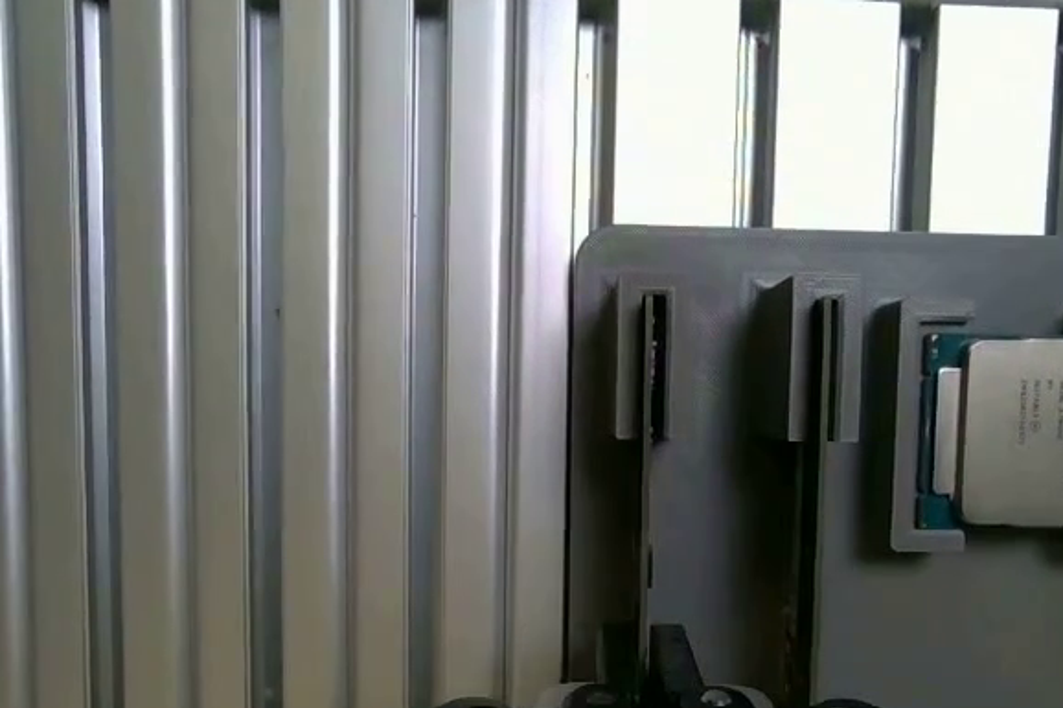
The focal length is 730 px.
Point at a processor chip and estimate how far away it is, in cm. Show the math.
Position in the image: (1043, 403)
Edges: (1040, 525), (1047, 339)
Size in pixels = √((1047 - 1040)² + (525 - 339)²) = 186 px
Actual size ≈ 4.2 cm
Depth = focal length × actual size / size in pixels = 730 × 4.2 / 186 = 16.5 cm
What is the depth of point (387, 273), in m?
0.178
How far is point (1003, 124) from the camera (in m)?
0.179
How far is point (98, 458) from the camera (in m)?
0.180
